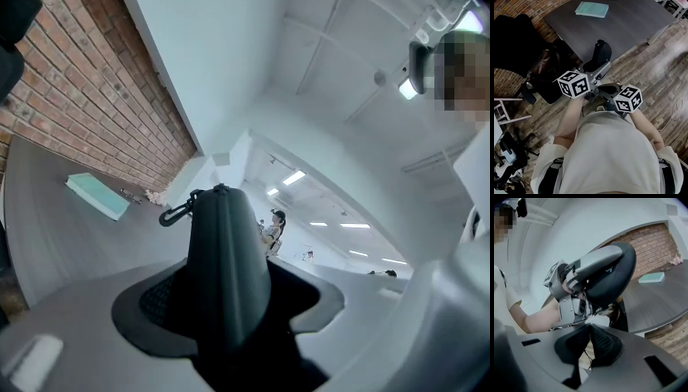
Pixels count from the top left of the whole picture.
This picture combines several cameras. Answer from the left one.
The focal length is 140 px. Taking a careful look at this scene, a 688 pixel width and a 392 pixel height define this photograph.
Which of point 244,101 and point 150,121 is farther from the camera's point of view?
point 244,101

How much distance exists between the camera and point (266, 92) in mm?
1910

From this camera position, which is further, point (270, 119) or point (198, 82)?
point (270, 119)

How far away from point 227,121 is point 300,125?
1.09 m

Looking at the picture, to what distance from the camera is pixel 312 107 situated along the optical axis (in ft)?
6.33

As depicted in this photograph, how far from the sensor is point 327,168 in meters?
1.78

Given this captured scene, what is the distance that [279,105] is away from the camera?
73.88 inches

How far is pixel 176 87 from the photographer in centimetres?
60.4

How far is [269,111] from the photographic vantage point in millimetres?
1838

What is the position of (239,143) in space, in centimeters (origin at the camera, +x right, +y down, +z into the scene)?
(-6.5, -69.8, 173.4)

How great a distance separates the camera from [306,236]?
6.26 metres

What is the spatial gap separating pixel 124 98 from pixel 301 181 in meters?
4.70

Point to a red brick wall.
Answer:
(81, 114)

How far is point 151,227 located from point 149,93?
0.78m

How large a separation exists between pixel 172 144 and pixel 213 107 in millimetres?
511

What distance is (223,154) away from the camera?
1.61m

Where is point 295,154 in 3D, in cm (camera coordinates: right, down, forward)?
(69.4, -54.8, 177.1)

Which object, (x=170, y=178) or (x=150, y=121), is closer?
(x=150, y=121)
